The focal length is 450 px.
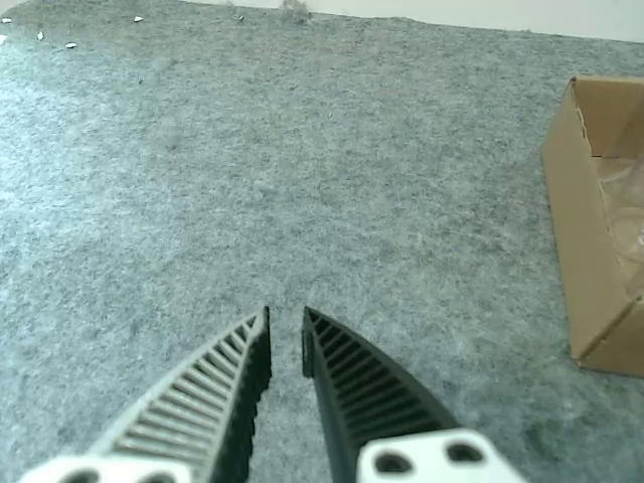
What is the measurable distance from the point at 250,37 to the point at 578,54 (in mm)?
246

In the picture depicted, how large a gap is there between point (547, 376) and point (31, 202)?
27.4 cm

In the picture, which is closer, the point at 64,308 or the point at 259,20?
the point at 64,308

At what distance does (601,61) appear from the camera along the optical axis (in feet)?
1.08

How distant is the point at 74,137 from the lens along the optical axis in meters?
0.28

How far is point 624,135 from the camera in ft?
0.90

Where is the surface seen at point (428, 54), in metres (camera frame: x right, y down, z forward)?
(0.077, -0.136, 0.326)

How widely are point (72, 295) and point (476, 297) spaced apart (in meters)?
0.19

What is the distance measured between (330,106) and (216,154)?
0.08m

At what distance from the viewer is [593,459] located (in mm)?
171

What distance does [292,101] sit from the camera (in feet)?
0.98

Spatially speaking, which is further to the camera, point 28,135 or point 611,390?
point 28,135

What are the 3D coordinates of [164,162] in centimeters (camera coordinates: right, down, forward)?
(-9.1, -4.8, 26.5)

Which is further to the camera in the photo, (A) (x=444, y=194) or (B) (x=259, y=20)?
(B) (x=259, y=20)

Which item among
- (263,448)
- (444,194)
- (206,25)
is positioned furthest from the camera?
(206,25)

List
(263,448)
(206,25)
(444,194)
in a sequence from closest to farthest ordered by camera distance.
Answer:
(263,448), (444,194), (206,25)

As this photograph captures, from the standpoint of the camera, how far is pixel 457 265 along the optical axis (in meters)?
0.22

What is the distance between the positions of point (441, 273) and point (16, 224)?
8.83 inches

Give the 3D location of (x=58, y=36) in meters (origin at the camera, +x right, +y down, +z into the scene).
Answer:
(-0.206, -0.164, 0.357)

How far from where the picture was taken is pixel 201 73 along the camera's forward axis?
31.9 cm

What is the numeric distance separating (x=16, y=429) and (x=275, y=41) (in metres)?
0.29

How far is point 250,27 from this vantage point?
0.36m

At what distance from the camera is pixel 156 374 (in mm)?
195
